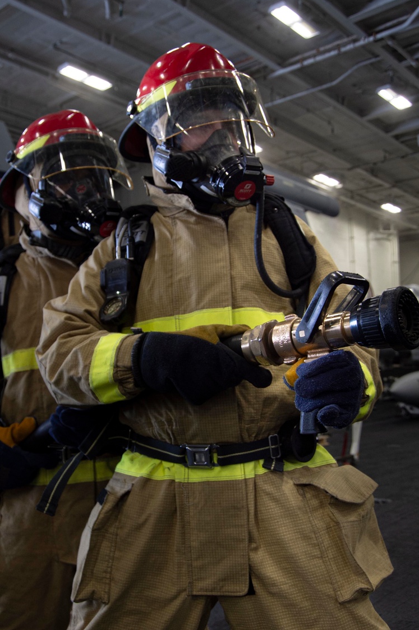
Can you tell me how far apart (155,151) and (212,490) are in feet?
2.81

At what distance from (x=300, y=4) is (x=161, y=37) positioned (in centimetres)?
208

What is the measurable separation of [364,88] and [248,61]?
2.74 m

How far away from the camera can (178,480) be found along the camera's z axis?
128 cm

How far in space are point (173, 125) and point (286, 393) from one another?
0.77 metres

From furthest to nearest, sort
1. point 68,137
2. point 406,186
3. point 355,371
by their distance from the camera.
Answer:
point 406,186, point 68,137, point 355,371

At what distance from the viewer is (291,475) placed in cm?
128

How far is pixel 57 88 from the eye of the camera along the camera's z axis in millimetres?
10115

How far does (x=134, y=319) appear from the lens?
148 centimetres

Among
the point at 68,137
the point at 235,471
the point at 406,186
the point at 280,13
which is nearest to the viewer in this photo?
the point at 235,471

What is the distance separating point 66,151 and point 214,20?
6.67m

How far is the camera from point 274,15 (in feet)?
25.5

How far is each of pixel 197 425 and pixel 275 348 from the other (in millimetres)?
277

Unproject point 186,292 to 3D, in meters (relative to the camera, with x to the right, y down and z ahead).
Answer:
(-0.06, -0.05, 1.39)

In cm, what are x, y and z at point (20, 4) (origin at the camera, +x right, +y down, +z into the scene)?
(-236, -388, 713)

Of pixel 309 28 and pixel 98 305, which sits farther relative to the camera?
pixel 309 28

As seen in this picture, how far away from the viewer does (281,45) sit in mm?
8998

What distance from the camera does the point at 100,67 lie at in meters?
9.38

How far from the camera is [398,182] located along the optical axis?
16.9 meters

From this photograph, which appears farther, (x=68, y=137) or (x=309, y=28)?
(x=309, y=28)

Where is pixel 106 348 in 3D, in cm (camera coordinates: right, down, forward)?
(-23, 7, 129)

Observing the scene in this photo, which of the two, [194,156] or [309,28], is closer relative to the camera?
[194,156]

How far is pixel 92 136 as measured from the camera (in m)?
2.36
